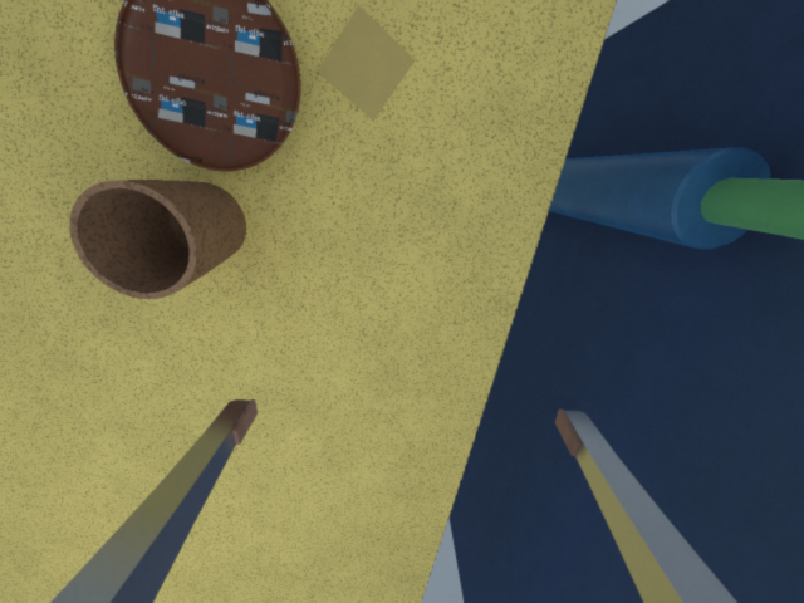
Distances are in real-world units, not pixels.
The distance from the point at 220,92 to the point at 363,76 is 0.119 m.
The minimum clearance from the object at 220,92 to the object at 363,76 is 0.015 m.
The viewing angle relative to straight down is 21 deg.
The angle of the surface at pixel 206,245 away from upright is 1 deg.
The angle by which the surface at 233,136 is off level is 0 deg.
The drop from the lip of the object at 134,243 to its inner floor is 0.094 m.
